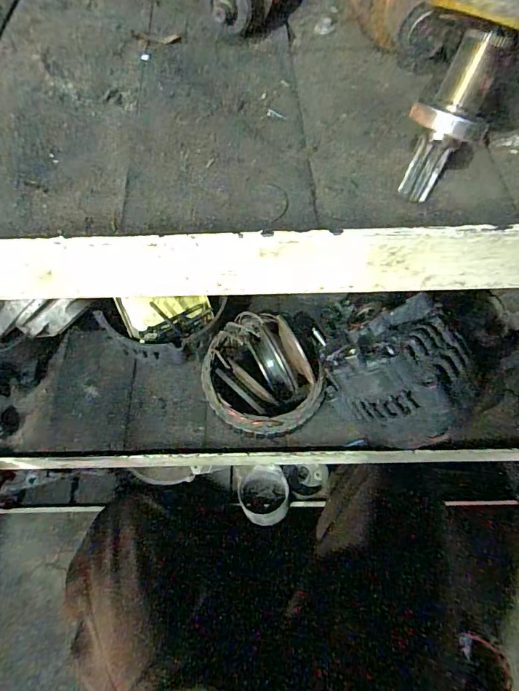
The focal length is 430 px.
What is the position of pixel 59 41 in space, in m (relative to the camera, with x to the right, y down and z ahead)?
(-0.124, -0.189, 0.264)

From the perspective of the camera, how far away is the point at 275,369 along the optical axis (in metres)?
0.44

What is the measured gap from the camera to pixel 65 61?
0.25 metres

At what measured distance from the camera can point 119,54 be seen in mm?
256

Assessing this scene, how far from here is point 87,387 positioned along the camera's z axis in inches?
19.99

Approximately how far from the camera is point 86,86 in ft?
0.79

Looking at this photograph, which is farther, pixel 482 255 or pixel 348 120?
pixel 348 120

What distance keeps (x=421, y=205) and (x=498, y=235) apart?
0.04 meters

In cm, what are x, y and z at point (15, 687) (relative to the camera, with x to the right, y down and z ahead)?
(-42.3, 59.3, 73.9)

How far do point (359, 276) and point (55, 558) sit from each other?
0.93 meters

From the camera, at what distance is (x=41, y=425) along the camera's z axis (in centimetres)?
48.4

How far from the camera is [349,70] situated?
0.796 ft

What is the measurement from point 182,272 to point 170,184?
49 mm

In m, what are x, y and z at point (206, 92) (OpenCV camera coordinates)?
(-0.030, -0.141, 0.237)

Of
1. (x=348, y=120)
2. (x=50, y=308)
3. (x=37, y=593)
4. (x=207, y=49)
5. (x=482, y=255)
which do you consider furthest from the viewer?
(x=37, y=593)

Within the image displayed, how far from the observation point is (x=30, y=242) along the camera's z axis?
166 millimetres

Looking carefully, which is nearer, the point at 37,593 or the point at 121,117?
the point at 121,117

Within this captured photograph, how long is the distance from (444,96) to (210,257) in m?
0.11

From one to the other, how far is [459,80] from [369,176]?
0.166ft

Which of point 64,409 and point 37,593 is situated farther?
point 37,593

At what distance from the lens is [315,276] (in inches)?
7.34

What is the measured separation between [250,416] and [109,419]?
17.7 centimetres

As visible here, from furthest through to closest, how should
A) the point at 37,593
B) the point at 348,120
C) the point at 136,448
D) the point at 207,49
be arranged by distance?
the point at 37,593, the point at 136,448, the point at 207,49, the point at 348,120
